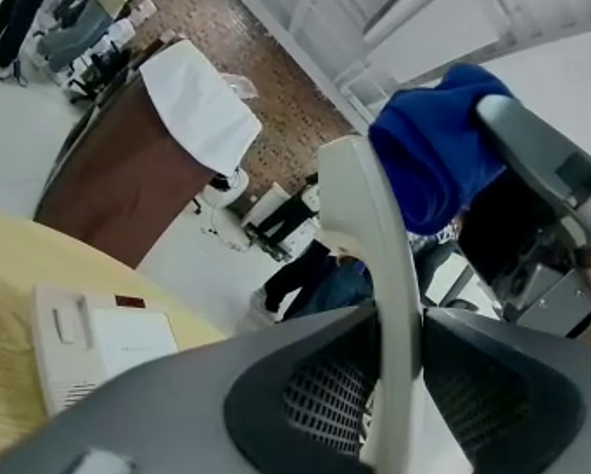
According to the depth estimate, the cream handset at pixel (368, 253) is 10.6 cm from the camera.
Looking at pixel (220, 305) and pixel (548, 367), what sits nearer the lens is pixel (548, 367).
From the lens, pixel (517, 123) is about 9.3 cm away.
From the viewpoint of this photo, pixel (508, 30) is 109.2 cm away.
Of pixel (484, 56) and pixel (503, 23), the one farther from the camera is pixel (484, 56).
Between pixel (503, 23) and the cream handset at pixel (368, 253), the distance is 211.0 cm.
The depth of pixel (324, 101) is 401.6 cm.
